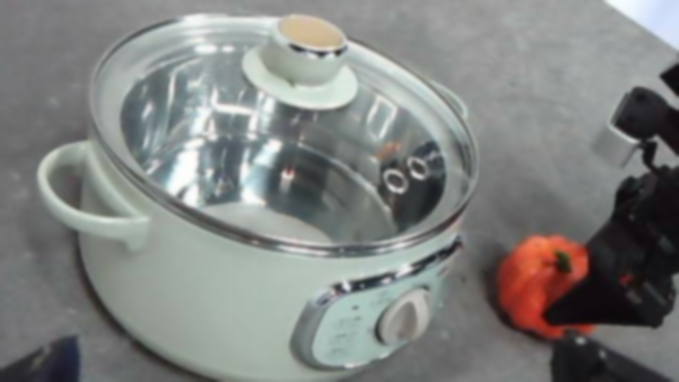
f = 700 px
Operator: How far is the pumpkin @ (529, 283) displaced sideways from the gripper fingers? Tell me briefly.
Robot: Just about 15.2 centimetres to the right.
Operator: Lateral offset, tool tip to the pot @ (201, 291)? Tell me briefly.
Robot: 6.2 centimetres to the left or so.
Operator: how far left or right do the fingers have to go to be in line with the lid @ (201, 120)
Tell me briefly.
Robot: 8.3 centimetres to the left.
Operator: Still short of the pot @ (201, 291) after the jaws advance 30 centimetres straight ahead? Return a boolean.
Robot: false
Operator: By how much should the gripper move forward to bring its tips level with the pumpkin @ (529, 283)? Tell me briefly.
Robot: Still 34.7 centimetres.
